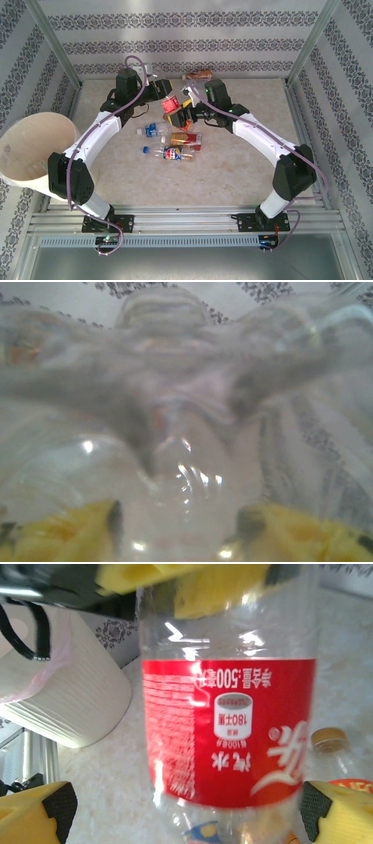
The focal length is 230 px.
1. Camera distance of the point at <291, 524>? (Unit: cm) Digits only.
7.2
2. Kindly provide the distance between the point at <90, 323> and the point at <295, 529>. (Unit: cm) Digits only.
45.3
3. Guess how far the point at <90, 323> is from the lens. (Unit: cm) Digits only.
41.4
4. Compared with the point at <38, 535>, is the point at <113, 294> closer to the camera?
no
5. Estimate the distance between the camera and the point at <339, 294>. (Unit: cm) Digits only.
57.4
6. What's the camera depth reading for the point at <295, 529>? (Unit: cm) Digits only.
7.2
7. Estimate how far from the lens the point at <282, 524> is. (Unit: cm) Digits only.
7.1
